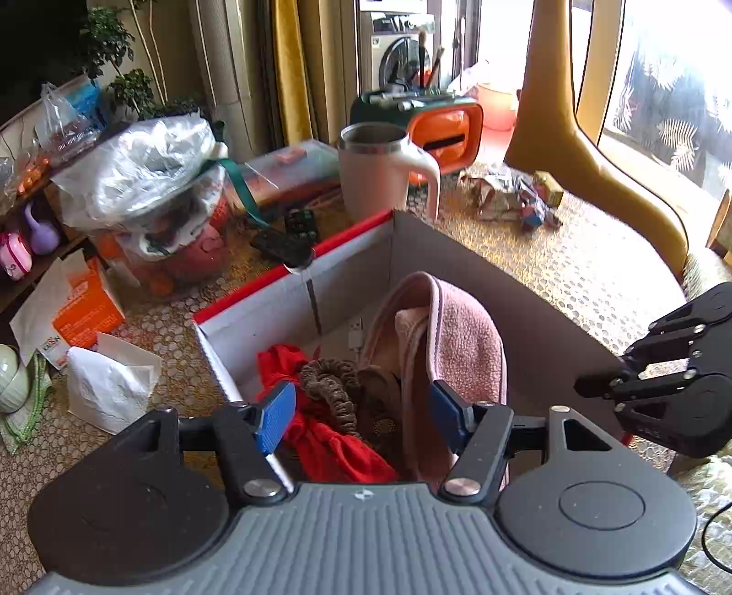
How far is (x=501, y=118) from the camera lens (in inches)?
82.87

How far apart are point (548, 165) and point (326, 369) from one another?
913 millimetres

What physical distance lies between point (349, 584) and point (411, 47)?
7.317 ft

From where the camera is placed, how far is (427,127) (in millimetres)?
450

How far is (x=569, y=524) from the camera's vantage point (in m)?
0.044

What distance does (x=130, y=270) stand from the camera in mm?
355

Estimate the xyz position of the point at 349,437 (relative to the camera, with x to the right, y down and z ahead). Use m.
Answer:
(-0.008, 0.074, 0.181)

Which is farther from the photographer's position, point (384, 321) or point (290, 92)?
point (290, 92)

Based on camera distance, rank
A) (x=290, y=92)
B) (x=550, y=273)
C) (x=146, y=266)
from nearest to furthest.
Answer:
(x=146, y=266) → (x=550, y=273) → (x=290, y=92)

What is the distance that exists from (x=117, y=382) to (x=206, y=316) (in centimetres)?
18.2

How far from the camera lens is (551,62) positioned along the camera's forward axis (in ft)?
2.076

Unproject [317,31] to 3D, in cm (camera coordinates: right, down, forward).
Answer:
(-20.5, -122.3, 116.5)

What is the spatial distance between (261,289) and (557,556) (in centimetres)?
25.4

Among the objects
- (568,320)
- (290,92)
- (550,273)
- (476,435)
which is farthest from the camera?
(290,92)

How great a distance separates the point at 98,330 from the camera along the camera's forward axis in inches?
13.32

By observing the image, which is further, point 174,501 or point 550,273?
point 550,273

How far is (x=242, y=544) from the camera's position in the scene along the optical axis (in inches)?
1.71

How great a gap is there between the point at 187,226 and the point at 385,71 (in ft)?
5.549

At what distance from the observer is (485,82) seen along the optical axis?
6.847 feet

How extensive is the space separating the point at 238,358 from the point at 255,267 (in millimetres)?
172

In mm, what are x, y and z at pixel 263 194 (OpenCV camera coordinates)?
(-144, -160, 467)

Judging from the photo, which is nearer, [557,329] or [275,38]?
[557,329]

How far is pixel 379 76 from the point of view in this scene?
1.524 m
